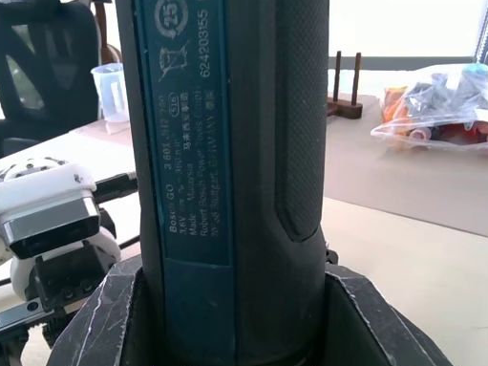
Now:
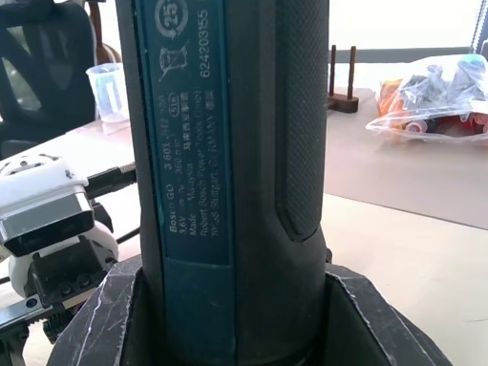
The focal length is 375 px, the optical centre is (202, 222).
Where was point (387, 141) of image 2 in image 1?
[391, 148]
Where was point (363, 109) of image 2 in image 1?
[367, 115]
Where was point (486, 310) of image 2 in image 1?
out of view
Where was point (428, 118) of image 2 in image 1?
[432, 125]
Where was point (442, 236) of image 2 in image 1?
[446, 243]
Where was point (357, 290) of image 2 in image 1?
on the gripper
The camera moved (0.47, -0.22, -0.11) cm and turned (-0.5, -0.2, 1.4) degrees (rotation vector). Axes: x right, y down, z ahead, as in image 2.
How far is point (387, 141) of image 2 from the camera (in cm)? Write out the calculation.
Match in image 1: (391, 148)
Lens distortion: small
With the camera's turn undone = (391, 148) rotated by (0.5, 0.2, -1.4) degrees = (391, 140)
Parallax in x = 391 - 387 = 4 px, too small to triangulate
Estimated depth ~ 51.3 cm
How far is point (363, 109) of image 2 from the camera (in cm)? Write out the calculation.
Match in image 1: (367, 115)
Lens distortion: small
With the camera's turn undone = (367, 115) rotated by (0.5, 0.2, -1.4) degrees = (366, 107)
Parallax in x = 366 - 363 = 3 px, too small to triangulate
Estimated depth ~ 64.3 cm
